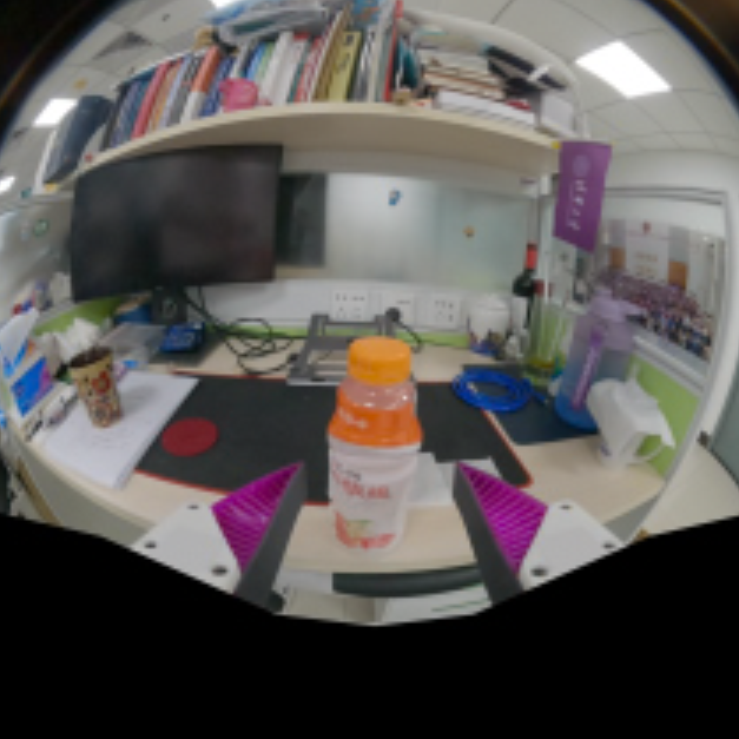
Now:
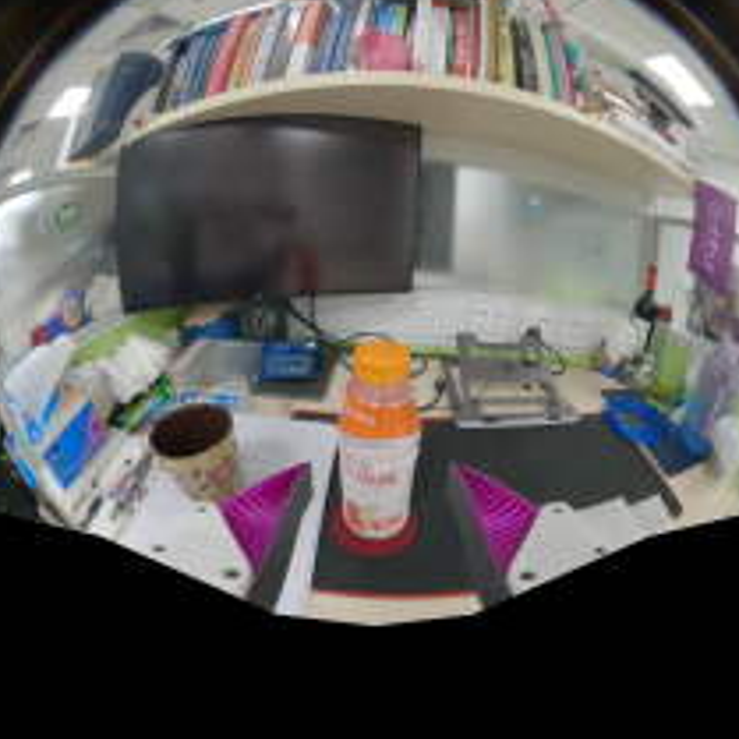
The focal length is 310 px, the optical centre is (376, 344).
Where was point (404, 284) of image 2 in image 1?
[267, 274]
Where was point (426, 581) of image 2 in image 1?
[204, 477]
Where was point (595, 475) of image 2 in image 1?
hidden
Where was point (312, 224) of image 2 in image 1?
[196, 230]
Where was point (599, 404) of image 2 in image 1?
[452, 375]
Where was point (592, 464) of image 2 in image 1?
hidden
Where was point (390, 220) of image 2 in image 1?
[254, 223]
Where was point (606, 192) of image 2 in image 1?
[476, 179]
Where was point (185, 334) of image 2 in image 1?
[115, 320]
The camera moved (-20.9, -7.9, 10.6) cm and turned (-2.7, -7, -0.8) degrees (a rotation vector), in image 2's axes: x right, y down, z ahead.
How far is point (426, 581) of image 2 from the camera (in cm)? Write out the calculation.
Match in image 1: (204, 477)
Lens distortion: too large to triangulate
Depth ≈ 21.7 cm
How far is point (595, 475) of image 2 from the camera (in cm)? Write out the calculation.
Match in image 1: hidden, so can't triangulate
Depth ≈ 31.8 cm
